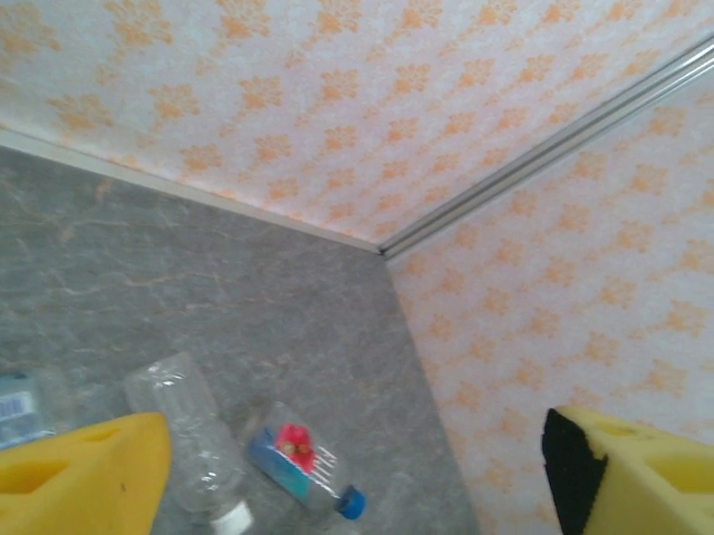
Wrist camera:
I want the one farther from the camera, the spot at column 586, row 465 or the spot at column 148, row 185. the spot at column 148, row 185
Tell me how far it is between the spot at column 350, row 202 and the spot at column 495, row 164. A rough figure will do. 27 centimeters
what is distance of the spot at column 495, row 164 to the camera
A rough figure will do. 80 centimeters
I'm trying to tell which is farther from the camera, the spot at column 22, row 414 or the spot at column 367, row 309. the spot at column 367, row 309
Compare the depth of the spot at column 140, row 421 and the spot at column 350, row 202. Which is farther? the spot at column 350, row 202
